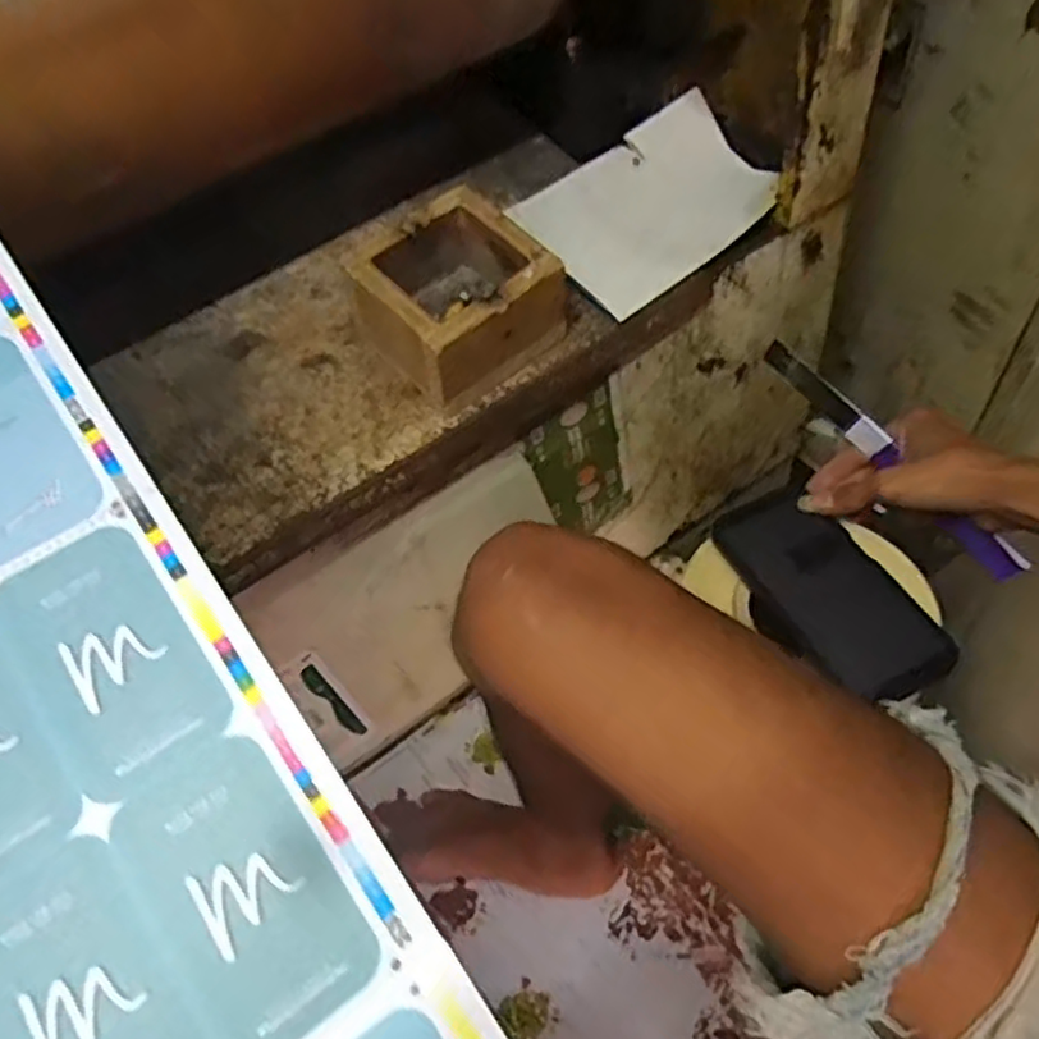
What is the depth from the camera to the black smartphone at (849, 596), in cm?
55.6
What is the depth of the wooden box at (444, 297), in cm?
61.4
